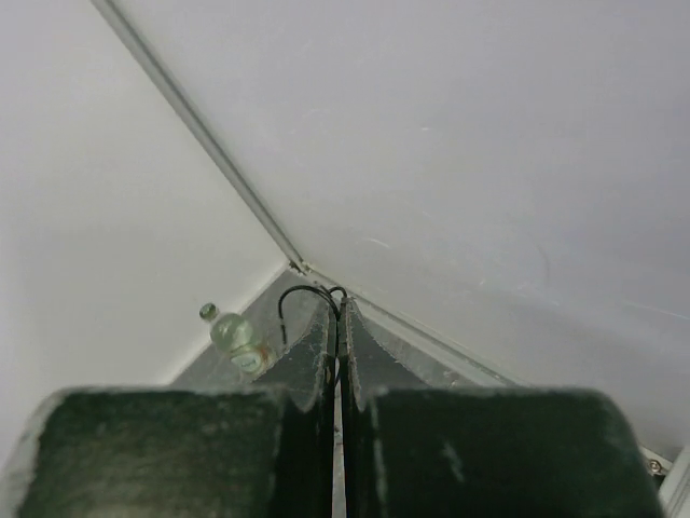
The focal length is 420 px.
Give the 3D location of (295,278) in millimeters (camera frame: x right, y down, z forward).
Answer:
(-100, 41, 892)

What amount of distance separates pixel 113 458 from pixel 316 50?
15.31 inches

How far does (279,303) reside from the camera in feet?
2.795

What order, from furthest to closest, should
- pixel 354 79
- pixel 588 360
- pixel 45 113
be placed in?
pixel 45 113 → pixel 588 360 → pixel 354 79

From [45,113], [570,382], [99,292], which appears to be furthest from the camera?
[99,292]

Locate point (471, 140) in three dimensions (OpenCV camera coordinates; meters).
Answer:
(0.096, -0.089, 0.313)

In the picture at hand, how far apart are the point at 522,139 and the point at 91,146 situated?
65.5 centimetres

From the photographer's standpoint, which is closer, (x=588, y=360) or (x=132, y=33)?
(x=588, y=360)

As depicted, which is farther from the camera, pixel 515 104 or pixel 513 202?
pixel 513 202

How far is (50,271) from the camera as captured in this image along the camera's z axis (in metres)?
0.679

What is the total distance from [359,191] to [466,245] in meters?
0.148

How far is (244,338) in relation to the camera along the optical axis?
26.64 inches

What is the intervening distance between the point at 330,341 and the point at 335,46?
1.017 ft

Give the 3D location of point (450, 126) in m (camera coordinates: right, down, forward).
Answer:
(0.081, -0.101, 0.320)

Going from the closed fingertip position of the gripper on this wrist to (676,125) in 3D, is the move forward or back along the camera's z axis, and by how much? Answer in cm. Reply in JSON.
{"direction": "forward", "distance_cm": 5.7}

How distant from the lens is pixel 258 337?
706 millimetres

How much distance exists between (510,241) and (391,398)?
36.4 cm

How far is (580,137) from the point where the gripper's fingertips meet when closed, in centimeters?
19.6

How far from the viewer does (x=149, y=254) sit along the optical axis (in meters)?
0.767

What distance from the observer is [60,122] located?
2.071ft

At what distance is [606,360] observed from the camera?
0.395m

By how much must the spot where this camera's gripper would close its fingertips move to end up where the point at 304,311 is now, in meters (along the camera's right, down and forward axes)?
(-0.072, 0.081, 0.660)

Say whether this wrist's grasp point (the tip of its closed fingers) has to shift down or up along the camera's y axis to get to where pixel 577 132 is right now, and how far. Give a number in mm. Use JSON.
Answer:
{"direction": "up", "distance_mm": 94}

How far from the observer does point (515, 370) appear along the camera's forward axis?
549 mm

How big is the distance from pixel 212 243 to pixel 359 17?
61.4 cm

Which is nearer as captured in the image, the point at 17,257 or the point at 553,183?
the point at 553,183

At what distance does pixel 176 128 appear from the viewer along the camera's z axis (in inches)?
28.89
